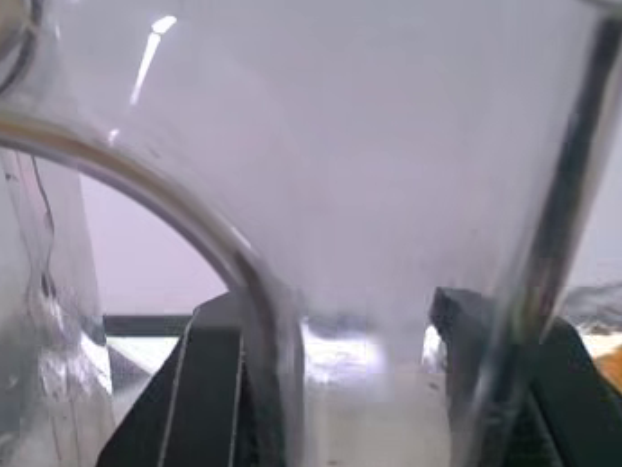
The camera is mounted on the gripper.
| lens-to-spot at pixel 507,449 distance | 6.9 centimetres |
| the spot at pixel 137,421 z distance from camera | 6.5 centimetres |
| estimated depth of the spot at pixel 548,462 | 6.5 centimetres |
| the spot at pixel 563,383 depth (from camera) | 7.2 centimetres |
